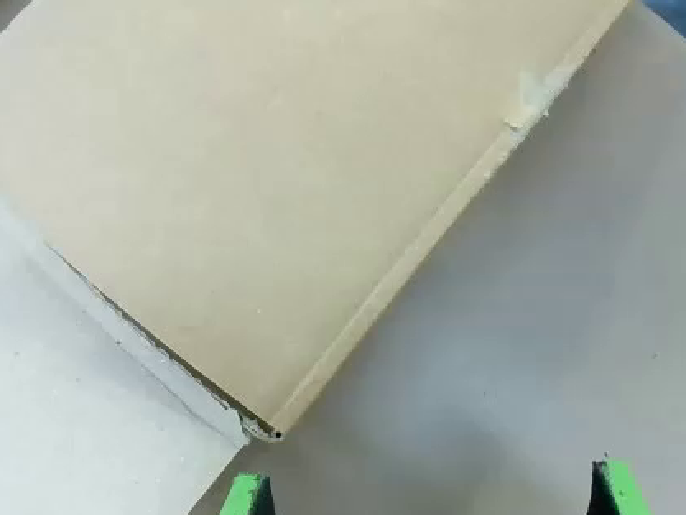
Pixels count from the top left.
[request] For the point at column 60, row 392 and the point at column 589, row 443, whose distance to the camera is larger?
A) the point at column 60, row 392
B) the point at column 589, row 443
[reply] B)
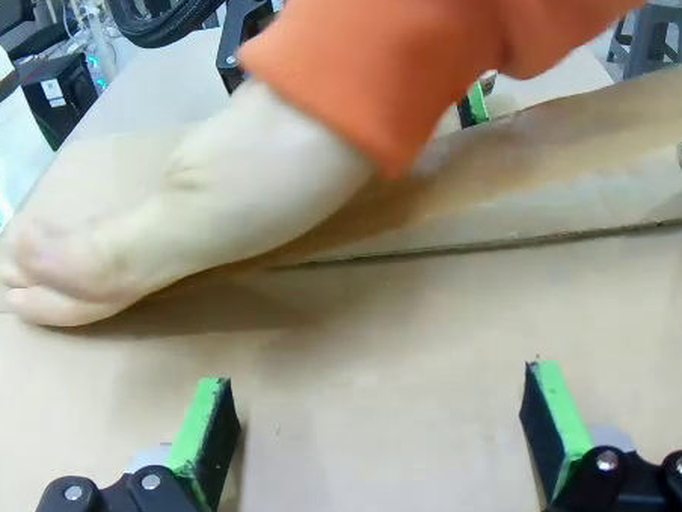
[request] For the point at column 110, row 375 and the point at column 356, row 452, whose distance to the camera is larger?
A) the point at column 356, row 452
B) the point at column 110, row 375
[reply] B)
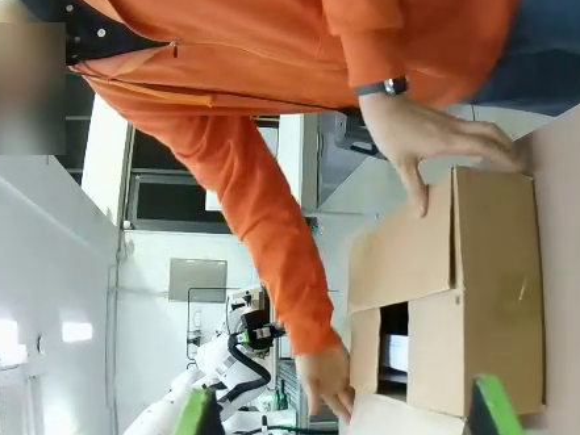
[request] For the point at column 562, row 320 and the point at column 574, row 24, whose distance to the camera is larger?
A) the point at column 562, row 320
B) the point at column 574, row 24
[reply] B)
